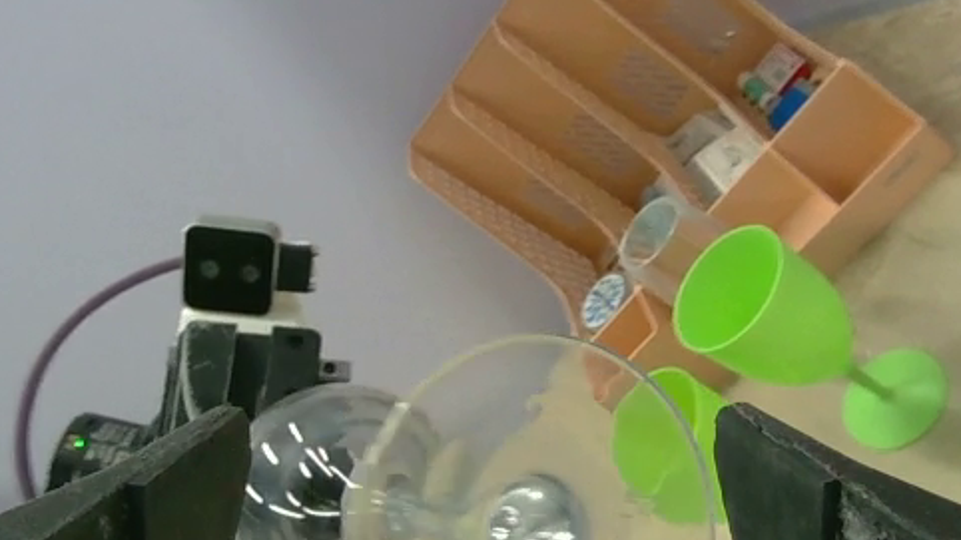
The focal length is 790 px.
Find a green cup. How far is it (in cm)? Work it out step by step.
Position in the image: (756, 321)
Endpoints: (691, 269), (849, 349)
Span in the image = sqrt((849 - 691)**2 + (349 - 269)**2) = 177 px
Physical span ~ 10.6 cm
Depth = focal length * physical span / span in the image = 790 * 10.6 / 177 = 47.3 cm
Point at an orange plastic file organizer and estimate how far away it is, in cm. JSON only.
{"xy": [623, 34], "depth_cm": 80.1}
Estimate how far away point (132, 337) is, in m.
0.819
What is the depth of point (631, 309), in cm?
69.6
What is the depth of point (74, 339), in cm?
80.6
